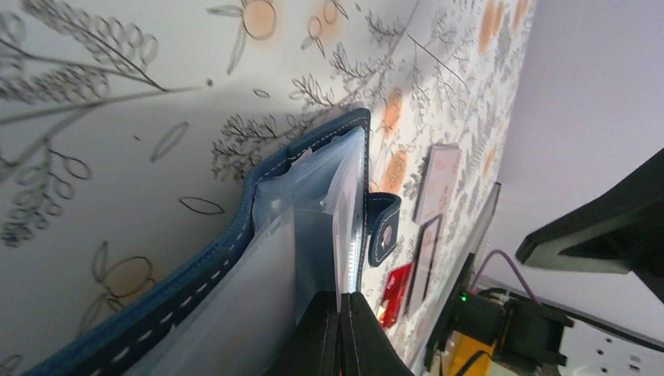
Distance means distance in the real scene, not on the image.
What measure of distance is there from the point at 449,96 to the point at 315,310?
0.200 metres

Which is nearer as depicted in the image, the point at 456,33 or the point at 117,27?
the point at 117,27

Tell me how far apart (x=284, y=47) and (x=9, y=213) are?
0.068m

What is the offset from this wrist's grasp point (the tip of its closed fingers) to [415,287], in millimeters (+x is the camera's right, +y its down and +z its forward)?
(71, 54, 204)

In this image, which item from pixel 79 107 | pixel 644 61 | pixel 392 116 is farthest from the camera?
pixel 644 61

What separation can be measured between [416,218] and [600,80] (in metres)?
0.498

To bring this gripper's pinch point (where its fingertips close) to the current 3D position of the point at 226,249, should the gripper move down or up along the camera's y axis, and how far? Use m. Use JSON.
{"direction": "up", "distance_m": 0.022}

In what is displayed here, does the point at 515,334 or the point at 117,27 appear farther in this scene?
the point at 515,334

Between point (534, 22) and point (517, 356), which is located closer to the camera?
point (517, 356)

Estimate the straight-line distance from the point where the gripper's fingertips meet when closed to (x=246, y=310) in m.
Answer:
0.034

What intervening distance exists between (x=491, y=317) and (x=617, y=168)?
360 millimetres

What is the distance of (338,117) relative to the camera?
0.121m

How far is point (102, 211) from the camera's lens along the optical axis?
2.49 inches

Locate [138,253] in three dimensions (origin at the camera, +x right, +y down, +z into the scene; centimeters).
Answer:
(-4.1, 1.4, 7.1)

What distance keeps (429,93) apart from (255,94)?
140mm

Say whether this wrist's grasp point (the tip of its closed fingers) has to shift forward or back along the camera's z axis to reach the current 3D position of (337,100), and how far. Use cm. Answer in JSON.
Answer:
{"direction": "forward", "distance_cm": 2.4}

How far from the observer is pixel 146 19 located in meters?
0.061

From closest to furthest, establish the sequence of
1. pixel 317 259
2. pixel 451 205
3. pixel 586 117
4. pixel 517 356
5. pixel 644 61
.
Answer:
pixel 317 259
pixel 451 205
pixel 517 356
pixel 644 61
pixel 586 117

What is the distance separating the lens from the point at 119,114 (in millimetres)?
61

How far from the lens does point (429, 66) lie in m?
0.188

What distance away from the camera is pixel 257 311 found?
72 millimetres

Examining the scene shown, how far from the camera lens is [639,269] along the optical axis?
6.22 inches

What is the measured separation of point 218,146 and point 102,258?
0.034 meters

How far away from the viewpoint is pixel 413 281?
287mm

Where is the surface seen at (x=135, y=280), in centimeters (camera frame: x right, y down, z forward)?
(-4.3, 2.0, 7.3)

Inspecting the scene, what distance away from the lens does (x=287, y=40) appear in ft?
0.300

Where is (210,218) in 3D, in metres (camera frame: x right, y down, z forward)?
(-0.031, 0.008, 0.085)
